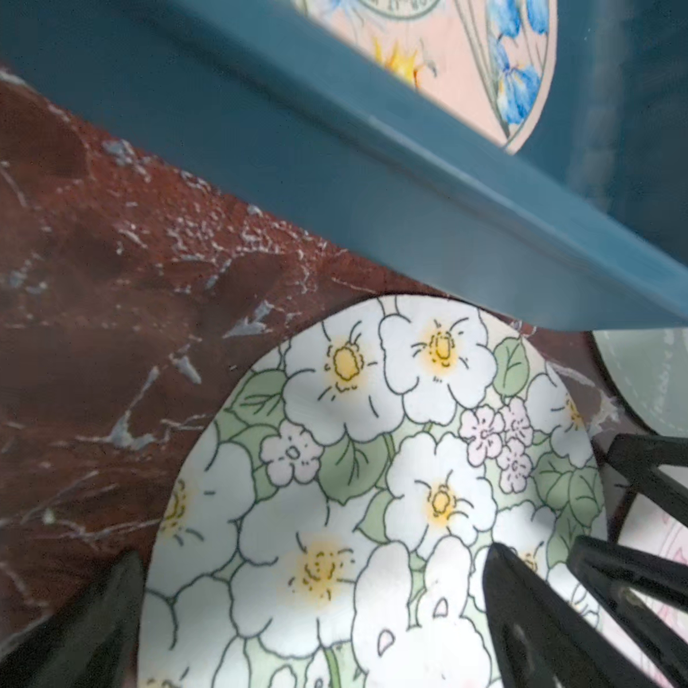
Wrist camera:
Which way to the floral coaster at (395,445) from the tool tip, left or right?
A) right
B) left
A)
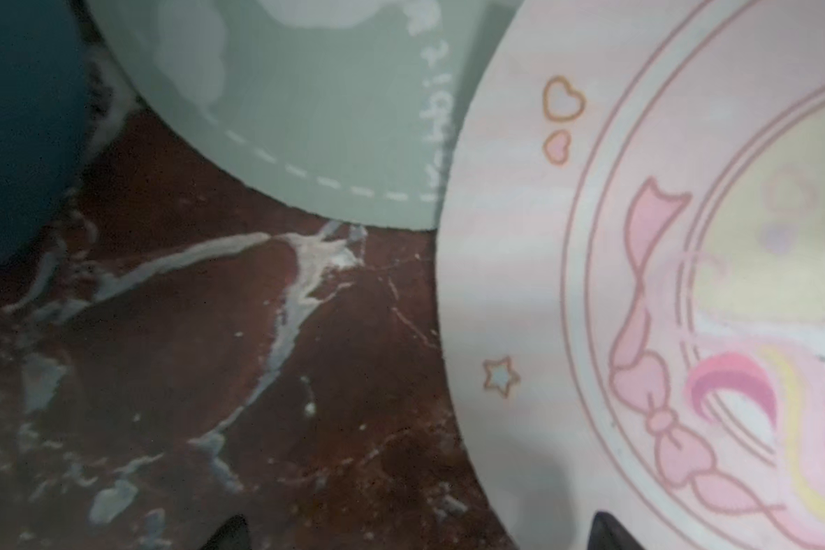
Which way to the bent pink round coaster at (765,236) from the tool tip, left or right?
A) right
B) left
A)
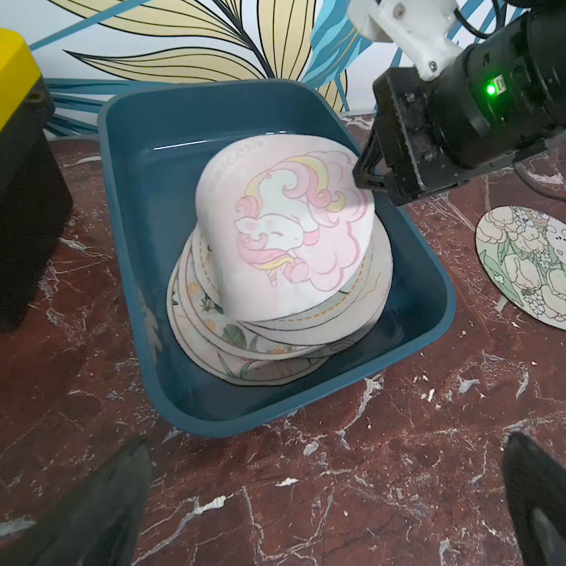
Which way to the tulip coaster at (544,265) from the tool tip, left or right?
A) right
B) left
A)
